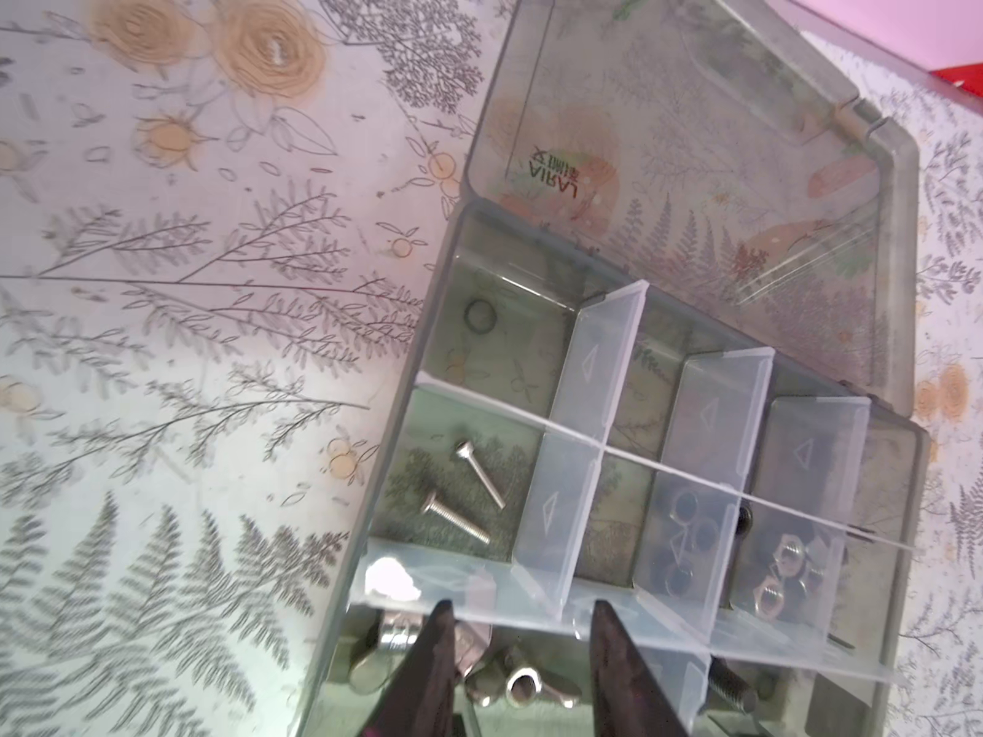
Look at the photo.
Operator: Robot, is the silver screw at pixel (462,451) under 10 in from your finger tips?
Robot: Yes.
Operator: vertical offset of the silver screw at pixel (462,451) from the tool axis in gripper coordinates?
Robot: Down 1.0 in.
